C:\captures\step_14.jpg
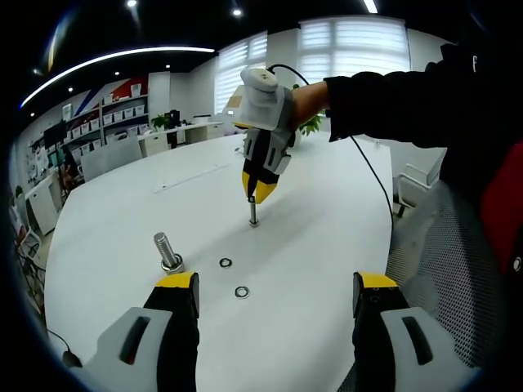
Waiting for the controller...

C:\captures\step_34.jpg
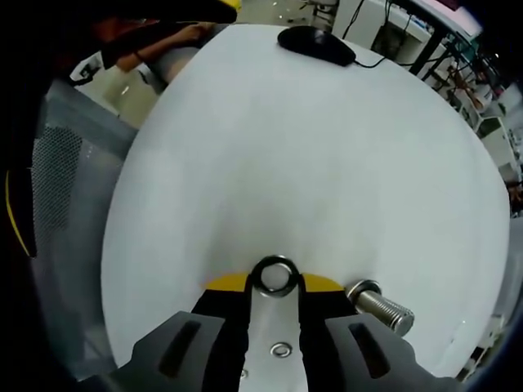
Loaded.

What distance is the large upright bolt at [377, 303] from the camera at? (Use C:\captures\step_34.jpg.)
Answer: 80 millimeters.
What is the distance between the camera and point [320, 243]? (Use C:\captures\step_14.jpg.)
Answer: 281 millimeters.
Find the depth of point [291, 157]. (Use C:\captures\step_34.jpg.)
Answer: 139 millimeters.
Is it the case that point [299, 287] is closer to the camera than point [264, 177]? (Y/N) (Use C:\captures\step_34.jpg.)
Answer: Y.
